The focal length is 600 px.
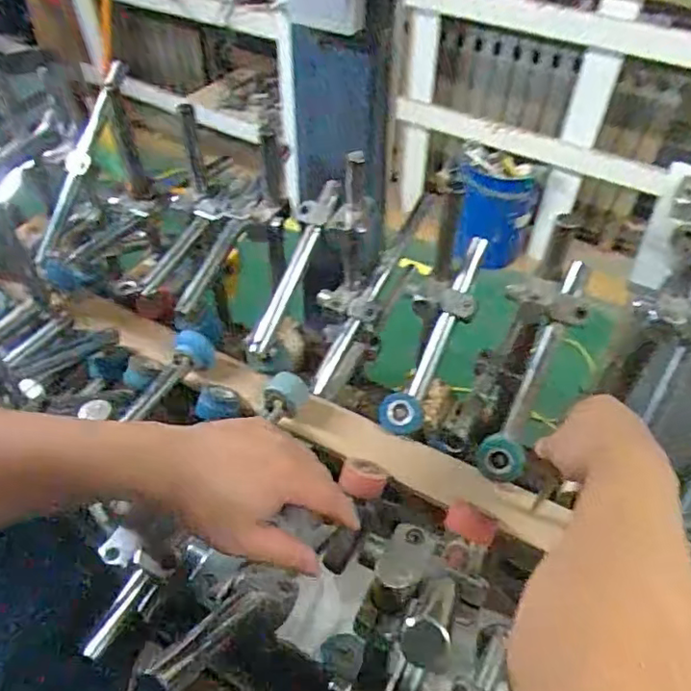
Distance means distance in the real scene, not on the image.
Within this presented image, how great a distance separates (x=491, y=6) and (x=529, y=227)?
822 millimetres

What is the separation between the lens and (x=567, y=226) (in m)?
2.397

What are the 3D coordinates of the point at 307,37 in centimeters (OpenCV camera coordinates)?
(-4.9, -39.5, 77.1)

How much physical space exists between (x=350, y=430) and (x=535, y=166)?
1791 millimetres

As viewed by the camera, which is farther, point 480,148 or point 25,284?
point 480,148

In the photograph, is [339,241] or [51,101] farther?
[51,101]

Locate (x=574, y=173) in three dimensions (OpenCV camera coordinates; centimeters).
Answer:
(81.0, -60.9, 213.6)

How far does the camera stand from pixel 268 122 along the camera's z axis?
2685mm

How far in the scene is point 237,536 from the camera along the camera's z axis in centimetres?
40.0

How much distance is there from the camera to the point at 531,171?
2160 mm

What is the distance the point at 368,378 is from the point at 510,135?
1.521m

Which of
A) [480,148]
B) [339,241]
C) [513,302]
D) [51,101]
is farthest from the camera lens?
[480,148]

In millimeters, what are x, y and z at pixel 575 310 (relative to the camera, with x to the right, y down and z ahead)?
(257, -39, 674)

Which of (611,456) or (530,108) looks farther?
(530,108)

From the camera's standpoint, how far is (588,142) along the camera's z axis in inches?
83.10

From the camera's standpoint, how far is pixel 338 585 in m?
0.822

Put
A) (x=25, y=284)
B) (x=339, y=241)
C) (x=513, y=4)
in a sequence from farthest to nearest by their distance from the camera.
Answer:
(x=513, y=4) > (x=25, y=284) > (x=339, y=241)

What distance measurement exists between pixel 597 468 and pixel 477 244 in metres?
0.429

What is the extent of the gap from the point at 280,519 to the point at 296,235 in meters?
0.512

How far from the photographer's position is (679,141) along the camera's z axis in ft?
6.866

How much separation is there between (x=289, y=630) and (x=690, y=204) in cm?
82.5

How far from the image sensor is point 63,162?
1019mm

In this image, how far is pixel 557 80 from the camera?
6.759ft
